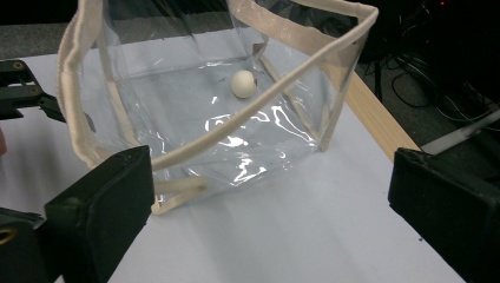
Input: How wide does the hand have to open to take the ball seen at 243,84 in cm? Number only.
Output: 3.8
